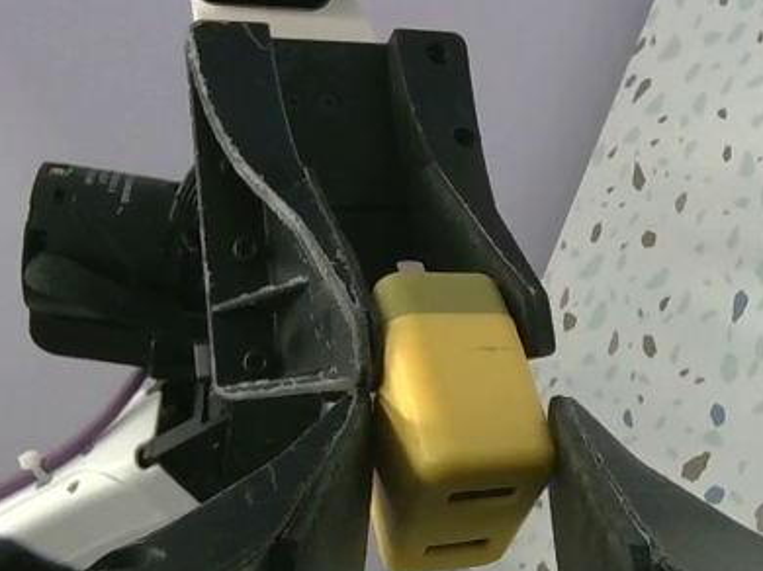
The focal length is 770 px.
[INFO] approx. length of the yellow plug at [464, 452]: 57 mm
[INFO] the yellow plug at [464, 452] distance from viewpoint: 129 mm
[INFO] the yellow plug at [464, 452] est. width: 29 mm
